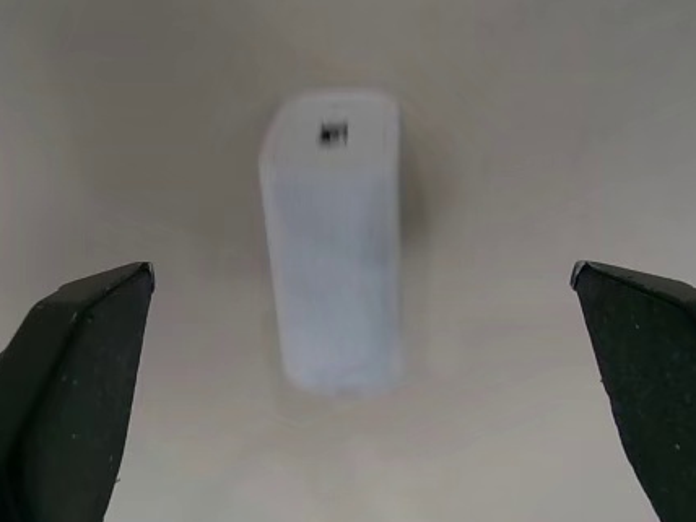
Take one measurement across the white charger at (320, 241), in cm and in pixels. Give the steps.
Real size ≈ 2.5 cm
Endpoints: (267, 242), (399, 241)
Size in the image = √((399 - 267)² + (242 - 241)²) = 132 px
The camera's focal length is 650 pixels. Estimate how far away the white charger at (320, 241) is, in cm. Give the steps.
Depth = focal length × real size / size in the image = 650 × 2.5 / 132 = 12.3 cm
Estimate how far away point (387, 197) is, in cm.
11.8
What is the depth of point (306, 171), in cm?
11.5
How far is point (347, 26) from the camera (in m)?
0.12
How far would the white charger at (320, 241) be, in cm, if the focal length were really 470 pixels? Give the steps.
Depth = focal length × real size / size in the image = 470 × 2.5 / 132 = 8.9 cm
